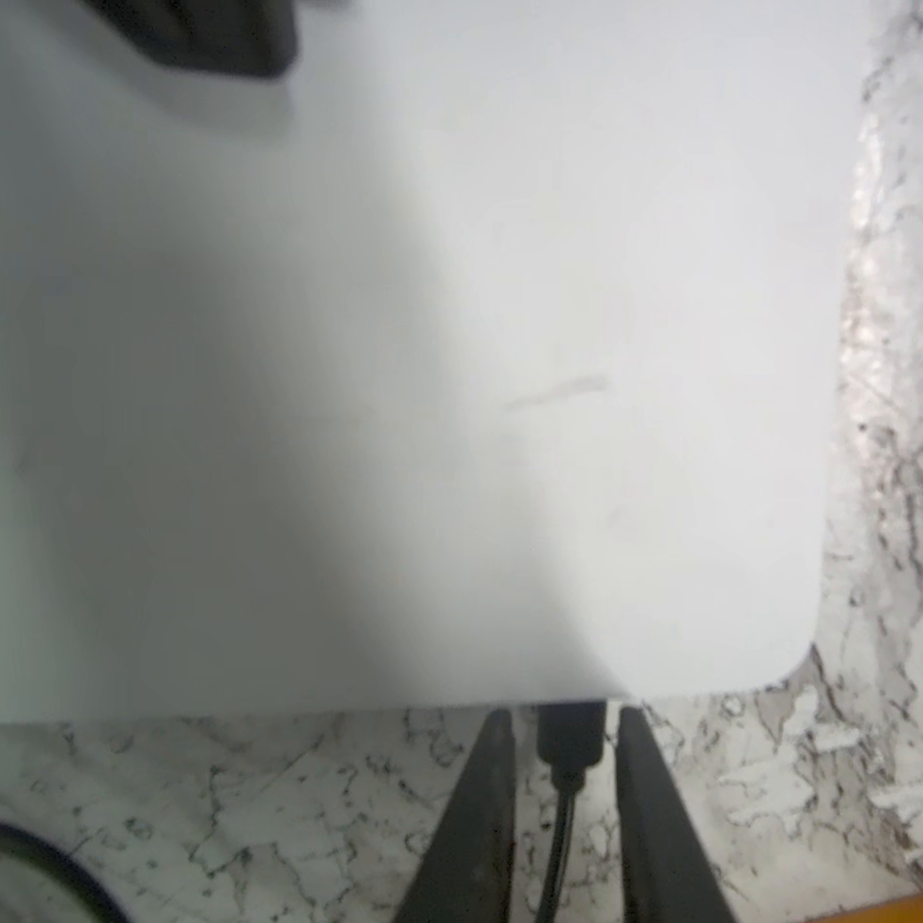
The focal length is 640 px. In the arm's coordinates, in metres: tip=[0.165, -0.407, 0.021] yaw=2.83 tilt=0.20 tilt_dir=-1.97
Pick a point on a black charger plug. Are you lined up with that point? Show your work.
Black charger plug: pixel (572, 737)
Where the gripper would land: (549, 739)
Offset right in the image ≈ 0.004 m
Offset up in the image ≈ 0.000 m
Image right, in the arm's axes = (cos(yaw), sin(yaw)) = (cos(2.83), sin(2.83)) = (-0.952, 0.307)
Image up, in the arm's axes = (-sin(yaw), cos(yaw)) = (-0.307, -0.952)
Move = offset right × image right + offset up × image up = 0.004 × (-0.952, 0.307) + 0.000 × (-0.307, -0.952) = (-0.004, 0.001) m
Goal = tip + move = (0.165, -0.407) + (-0.004, 0.001) = (0.161, -0.406) m
Length of the move = √((-0.004)² + 0.001²) = 0.004 m
Lined up (within 0.02 m)? 0.004 < 0.02, so yes
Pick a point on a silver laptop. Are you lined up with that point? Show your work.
Silver laptop: pixel (206, 392)
Where the gripper would land: (549, 739)
Offset right in the image ≈ -0.039 m
Offset up in the image ≈ 0.054 m
Image right, in the arm's axes = (cos(yaw), sin(yaw)) = (cos(2.83), sin(2.83)) = (-0.952, 0.307)
Image up, in the arm's axes = (-sin(yaw), cos(yaw)) = (-0.307, -0.952)
Move = offset right × image right + offset up × image up = -0.039 × (-0.952, 0.307) + 0.054 × (-0.307, -0.952) = (0.021, -0.063) m
Goal = tip + move = (0.165, -0.407) + (0.021, -0.063) = (0.186, -0.470) m
Length of the move = √(0.021² + (-0.063)²) = 0.066 m
Lined up (within 0.02 m)? 0.066 ≥ 0.02, so no
